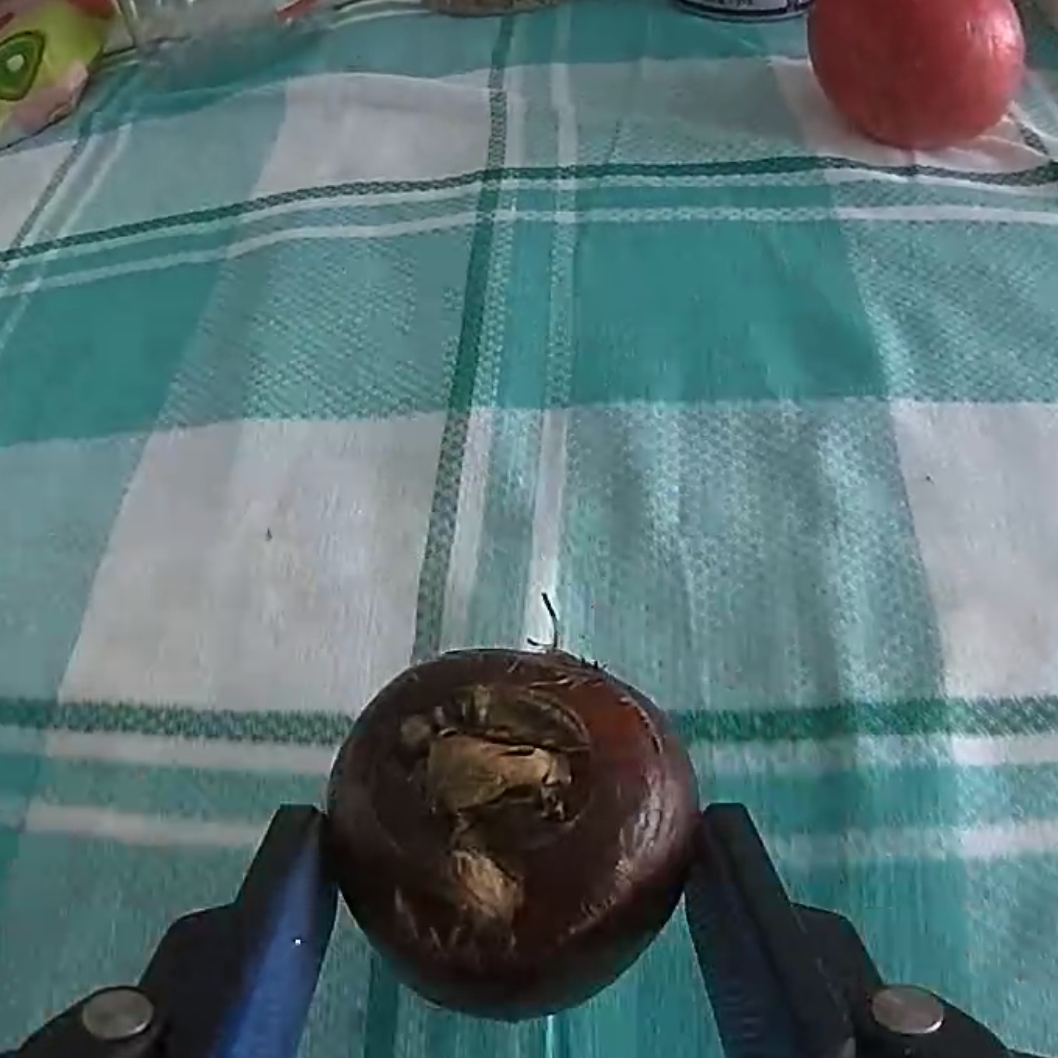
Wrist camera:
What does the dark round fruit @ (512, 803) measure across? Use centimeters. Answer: 4.4 cm
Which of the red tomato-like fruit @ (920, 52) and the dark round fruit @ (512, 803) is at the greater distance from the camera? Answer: the red tomato-like fruit
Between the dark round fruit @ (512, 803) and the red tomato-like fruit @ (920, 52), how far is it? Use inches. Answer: 9.3 in
